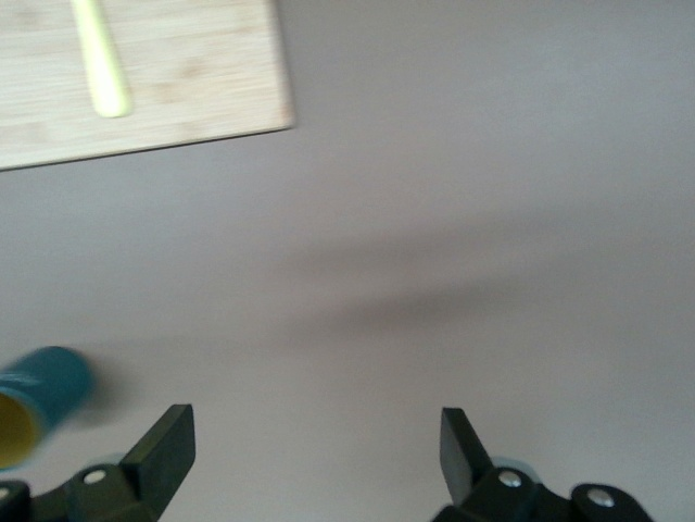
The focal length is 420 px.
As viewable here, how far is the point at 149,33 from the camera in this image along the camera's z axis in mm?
386

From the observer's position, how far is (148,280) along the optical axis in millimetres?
440

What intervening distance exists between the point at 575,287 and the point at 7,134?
0.62 meters

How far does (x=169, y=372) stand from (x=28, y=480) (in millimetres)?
201

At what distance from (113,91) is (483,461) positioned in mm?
436

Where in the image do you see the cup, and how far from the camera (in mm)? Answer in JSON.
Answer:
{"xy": [37, 397], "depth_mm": 360}

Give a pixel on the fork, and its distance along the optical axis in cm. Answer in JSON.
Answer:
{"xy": [99, 53], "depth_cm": 38.3}

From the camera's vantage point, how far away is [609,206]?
48.2cm

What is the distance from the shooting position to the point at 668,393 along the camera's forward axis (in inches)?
21.21

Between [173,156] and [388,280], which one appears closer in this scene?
[173,156]

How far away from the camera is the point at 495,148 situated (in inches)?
17.92

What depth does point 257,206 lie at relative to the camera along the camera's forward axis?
0.44 meters

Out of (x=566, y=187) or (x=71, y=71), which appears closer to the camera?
(x=71, y=71)

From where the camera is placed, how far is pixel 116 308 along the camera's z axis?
0.44m

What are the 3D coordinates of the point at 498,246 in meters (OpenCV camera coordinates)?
(0.169, -0.019, 0.476)

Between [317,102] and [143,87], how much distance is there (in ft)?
0.54

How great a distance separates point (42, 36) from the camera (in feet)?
1.23

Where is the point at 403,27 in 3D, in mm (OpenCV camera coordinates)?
(54, -238, 422)
